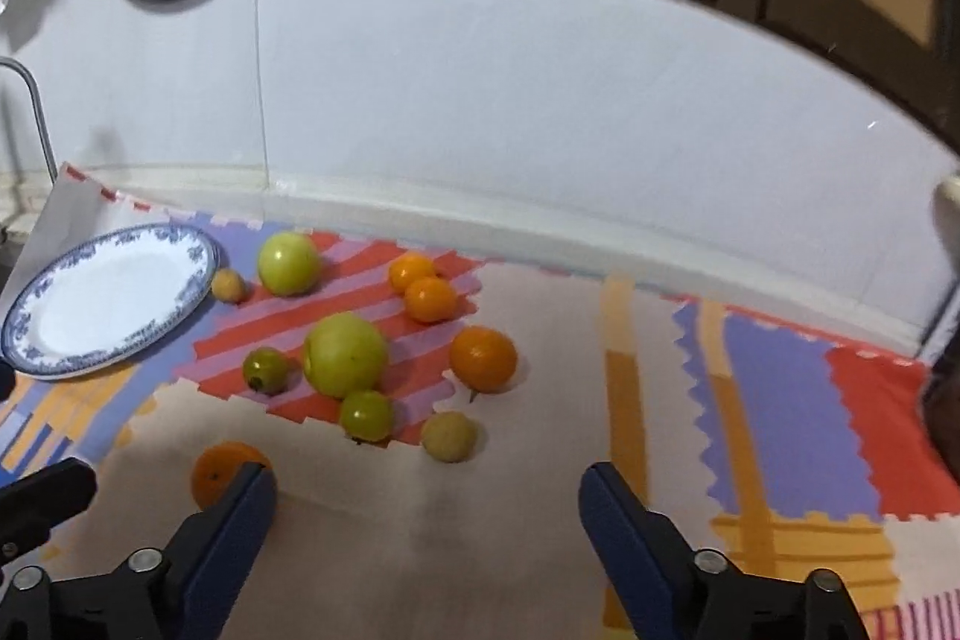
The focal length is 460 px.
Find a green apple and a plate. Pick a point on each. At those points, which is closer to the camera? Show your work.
Green apple: at (344, 355), depth ≈ 23.9 cm
Plate: at (104, 301), depth ≈ 32.4 cm
Compare the depths: 23.9 < 32.4
Closer to the camera: green apple
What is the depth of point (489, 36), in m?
0.272
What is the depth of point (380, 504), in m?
0.216
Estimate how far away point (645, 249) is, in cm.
33.5
